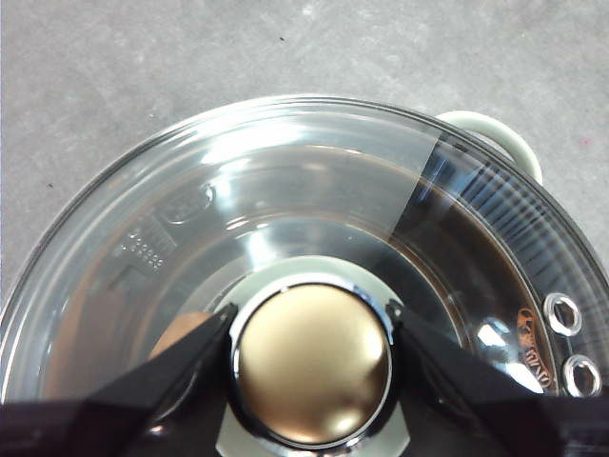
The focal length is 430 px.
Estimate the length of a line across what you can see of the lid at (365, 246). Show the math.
Physical size ≈ 21.0 cm
Endpoints: (36, 249), (586, 244)
Apparent size = √((586 - 36)² + (249 - 244)²) = 550 px
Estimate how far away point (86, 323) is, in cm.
16.7
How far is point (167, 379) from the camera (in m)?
0.086
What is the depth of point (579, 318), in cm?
17.0
